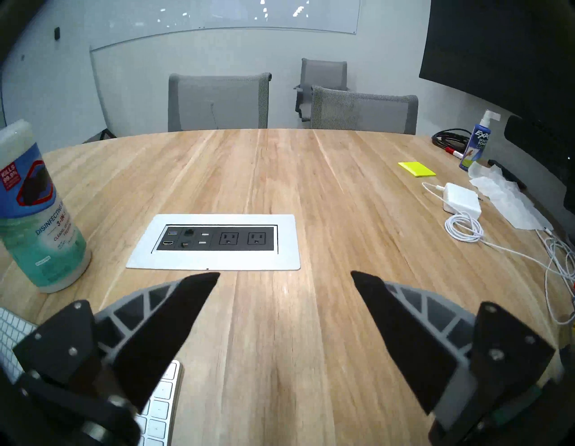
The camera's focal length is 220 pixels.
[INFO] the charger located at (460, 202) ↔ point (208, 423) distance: 53.0 cm.
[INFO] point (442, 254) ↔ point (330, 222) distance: 18.9 cm.
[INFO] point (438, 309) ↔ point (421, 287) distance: 25.4 cm.
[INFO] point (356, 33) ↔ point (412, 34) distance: 58.1 cm.
